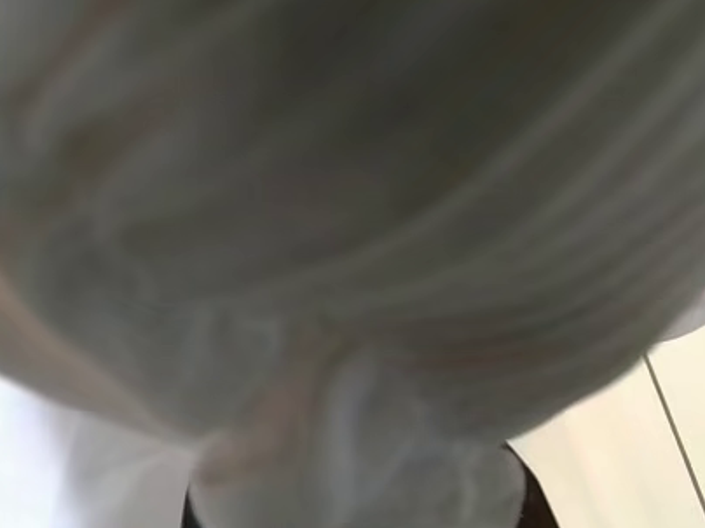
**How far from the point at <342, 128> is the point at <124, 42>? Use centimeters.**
Roughly 1.6 cm

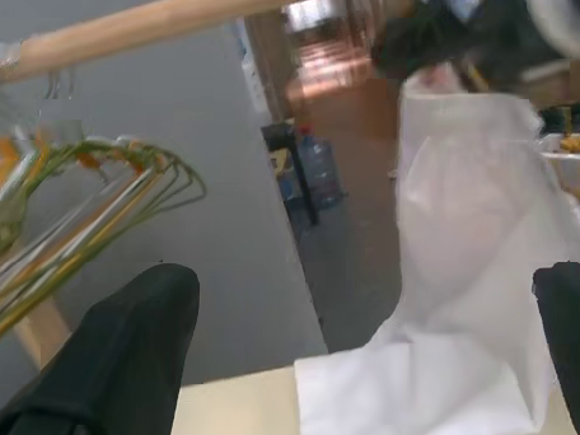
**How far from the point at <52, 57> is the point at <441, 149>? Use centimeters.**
Roughly 25.3 cm

